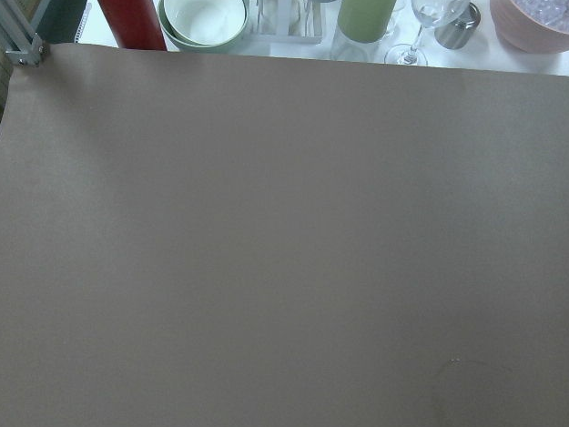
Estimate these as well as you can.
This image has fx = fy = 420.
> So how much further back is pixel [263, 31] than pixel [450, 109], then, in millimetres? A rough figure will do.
about 133mm
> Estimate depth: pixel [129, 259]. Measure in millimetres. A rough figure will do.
about 458mm
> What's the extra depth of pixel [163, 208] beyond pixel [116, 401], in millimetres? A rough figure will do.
about 68mm
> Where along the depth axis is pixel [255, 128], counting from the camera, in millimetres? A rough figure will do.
about 519mm
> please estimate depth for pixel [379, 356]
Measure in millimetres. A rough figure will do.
about 438mm
